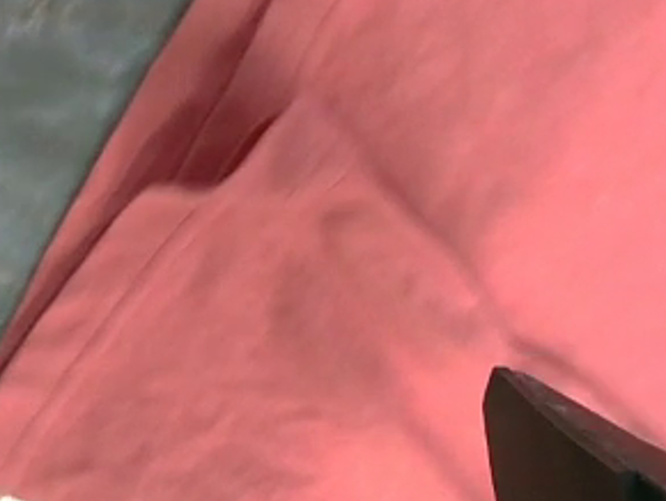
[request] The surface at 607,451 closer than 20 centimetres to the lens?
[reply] yes
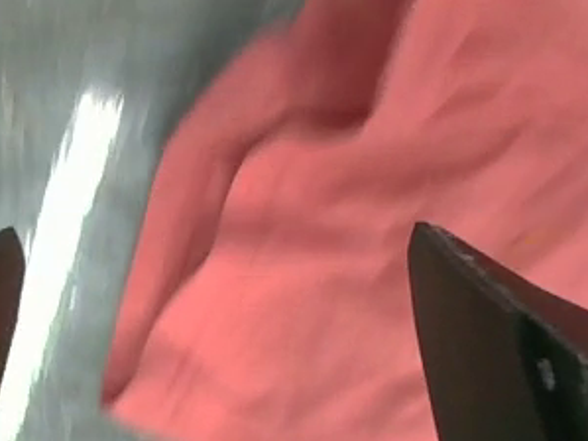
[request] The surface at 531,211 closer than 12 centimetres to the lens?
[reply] no
